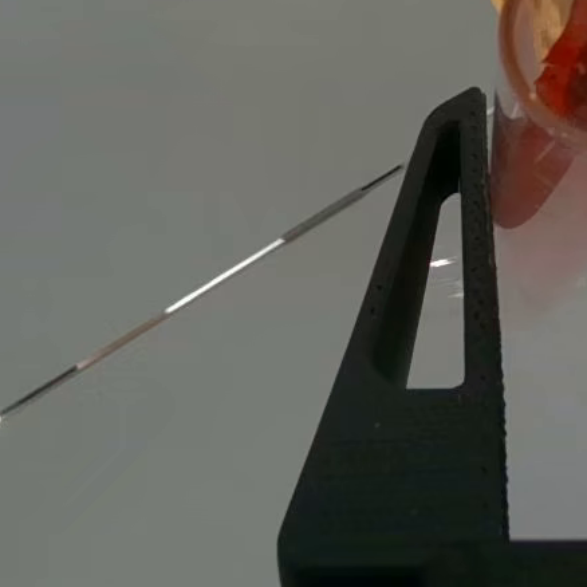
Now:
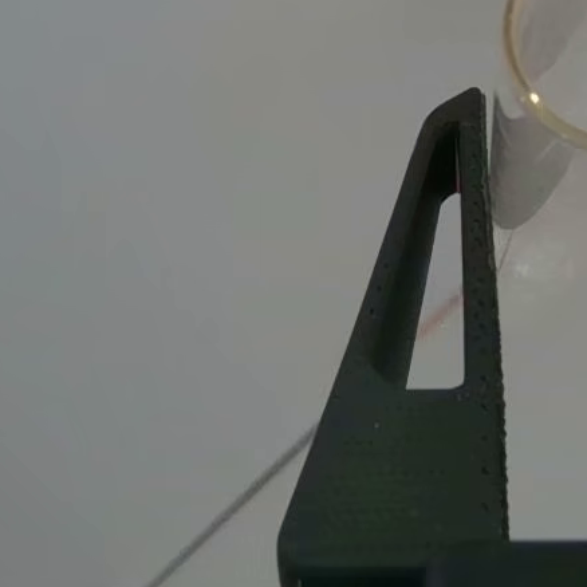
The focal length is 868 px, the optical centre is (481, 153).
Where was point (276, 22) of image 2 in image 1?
out of view
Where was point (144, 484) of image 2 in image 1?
out of view
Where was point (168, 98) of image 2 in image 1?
out of view
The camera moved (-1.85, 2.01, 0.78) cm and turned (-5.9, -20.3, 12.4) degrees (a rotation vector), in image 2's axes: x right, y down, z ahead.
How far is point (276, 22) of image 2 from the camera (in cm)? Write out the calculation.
Same point in image 1: out of view, so can't triangulate
Estimated depth: about 44.9 cm
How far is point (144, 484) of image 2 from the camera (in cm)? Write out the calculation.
Same point in image 1: out of view, so can't triangulate
Estimated depth: about 49.7 cm
